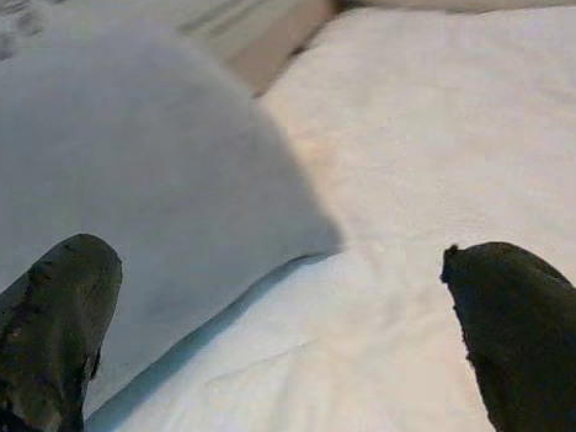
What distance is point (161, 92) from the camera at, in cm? I'd say 32.8 centimetres.
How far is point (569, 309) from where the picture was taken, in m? The depth is 0.075 metres.
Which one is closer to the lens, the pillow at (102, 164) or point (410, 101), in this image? It looks like the pillow at (102, 164) is nearer.
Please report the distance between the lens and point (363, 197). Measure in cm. It's roughly 50.2 centimetres from the lens.
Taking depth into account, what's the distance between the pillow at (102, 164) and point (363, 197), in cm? Straight line: 28.8 centimetres.
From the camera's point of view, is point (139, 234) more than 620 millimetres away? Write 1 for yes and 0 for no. 0
